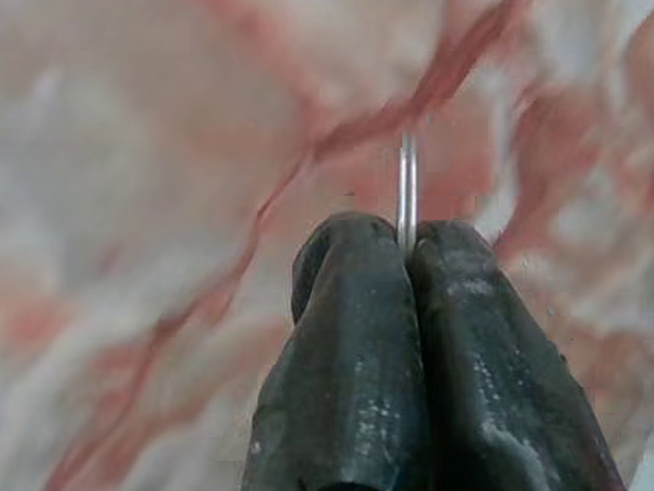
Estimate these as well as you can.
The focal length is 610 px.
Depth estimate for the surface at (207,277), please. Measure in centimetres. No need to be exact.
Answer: 22 centimetres.
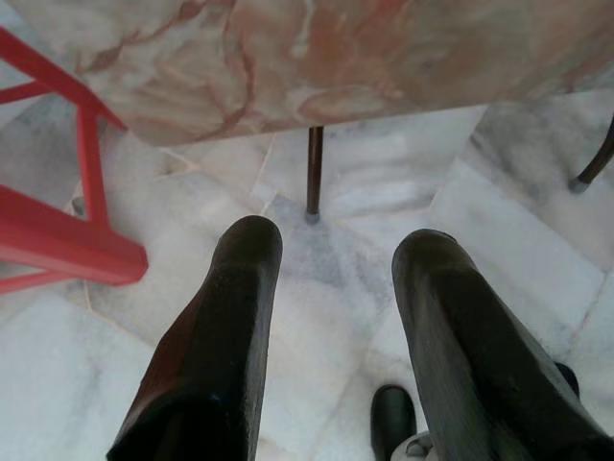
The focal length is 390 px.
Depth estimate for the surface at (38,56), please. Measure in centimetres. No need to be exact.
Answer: 52 centimetres.
